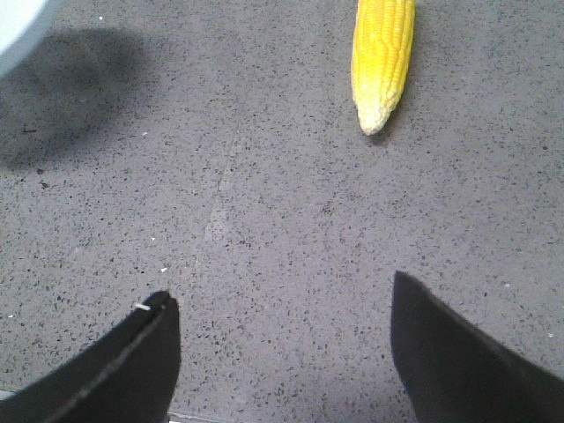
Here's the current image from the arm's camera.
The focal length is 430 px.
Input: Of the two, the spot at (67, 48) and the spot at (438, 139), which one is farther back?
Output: the spot at (67, 48)
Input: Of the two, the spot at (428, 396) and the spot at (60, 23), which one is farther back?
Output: the spot at (60, 23)
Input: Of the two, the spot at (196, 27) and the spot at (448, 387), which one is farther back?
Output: the spot at (196, 27)
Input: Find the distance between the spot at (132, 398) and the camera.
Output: roughly 8.4 centimetres
